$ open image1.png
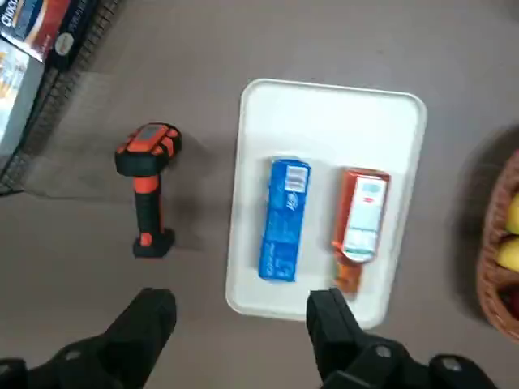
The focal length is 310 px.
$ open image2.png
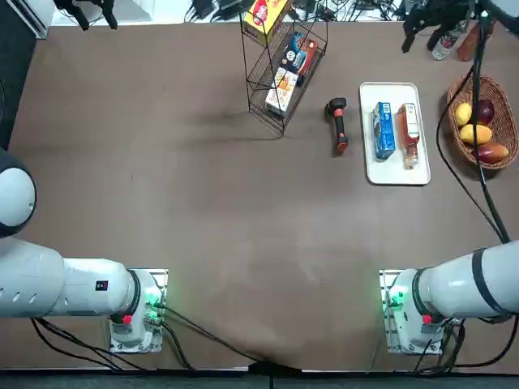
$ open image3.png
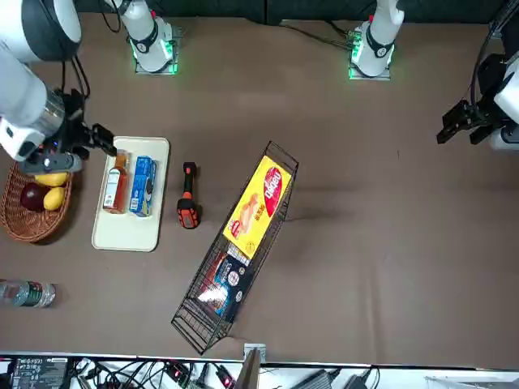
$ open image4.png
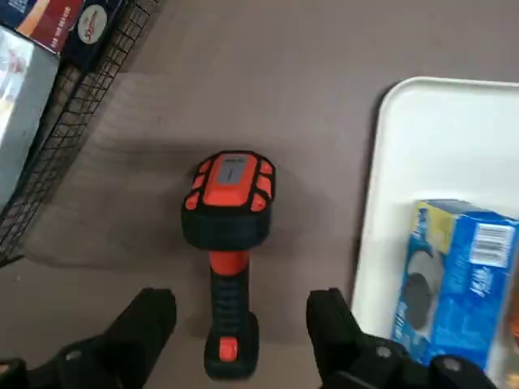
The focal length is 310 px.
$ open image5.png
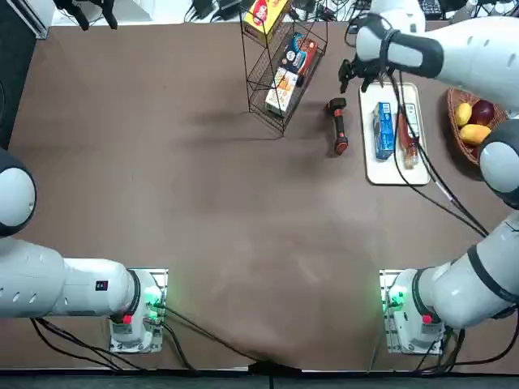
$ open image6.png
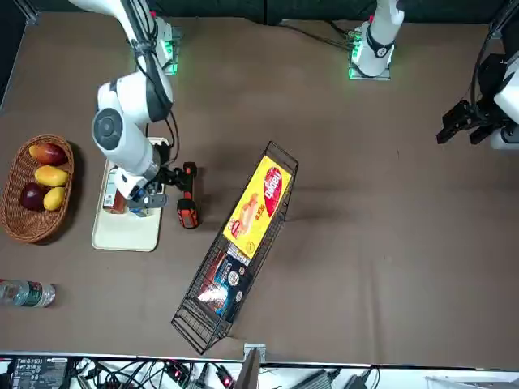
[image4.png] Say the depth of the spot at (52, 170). 0.315 m
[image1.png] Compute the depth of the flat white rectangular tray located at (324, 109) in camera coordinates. 0.457 m
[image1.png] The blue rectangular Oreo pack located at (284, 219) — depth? 0.440 m
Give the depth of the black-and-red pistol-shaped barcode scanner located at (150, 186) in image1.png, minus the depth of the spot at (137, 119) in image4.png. 0.120 m
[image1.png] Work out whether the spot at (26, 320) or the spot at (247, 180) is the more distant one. the spot at (26, 320)
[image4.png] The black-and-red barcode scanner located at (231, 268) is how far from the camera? 0.245 m
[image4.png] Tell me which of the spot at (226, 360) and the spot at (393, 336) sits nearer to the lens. the spot at (226, 360)
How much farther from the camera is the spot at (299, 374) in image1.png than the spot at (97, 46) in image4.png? 0.298 m
